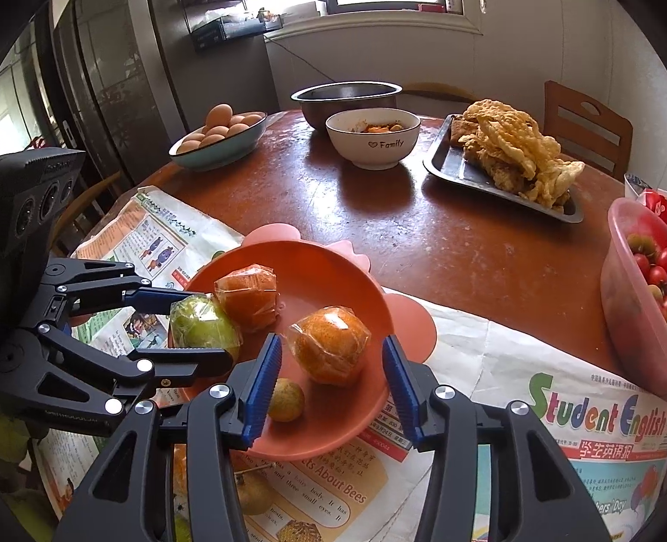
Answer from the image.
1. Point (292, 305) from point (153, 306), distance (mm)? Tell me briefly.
Approximately 97 millimetres.
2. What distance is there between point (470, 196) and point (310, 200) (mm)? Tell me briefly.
Around 174 millimetres, point to point.
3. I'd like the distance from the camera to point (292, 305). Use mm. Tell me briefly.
182 millimetres, roughly.
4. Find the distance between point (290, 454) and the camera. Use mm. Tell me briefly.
Approximately 98 millimetres.
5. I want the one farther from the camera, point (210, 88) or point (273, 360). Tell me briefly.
Point (210, 88) is more distant.
